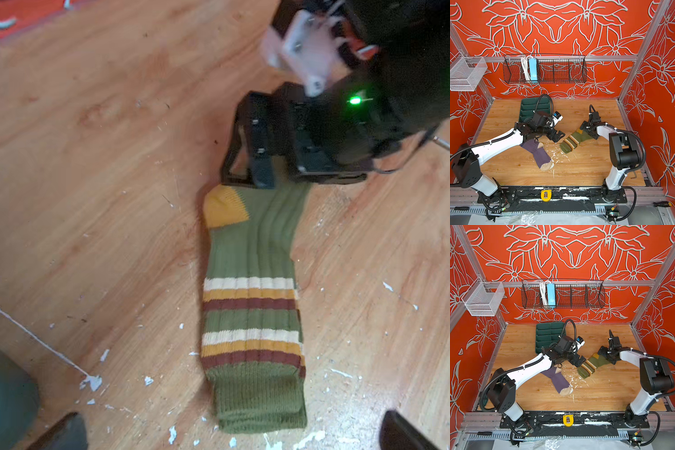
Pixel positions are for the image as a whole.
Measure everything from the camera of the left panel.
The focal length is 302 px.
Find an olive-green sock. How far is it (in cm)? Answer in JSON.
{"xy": [253, 294], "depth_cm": 28.4}
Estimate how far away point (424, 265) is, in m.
0.337
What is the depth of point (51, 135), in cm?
33.3
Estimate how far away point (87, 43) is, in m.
0.392
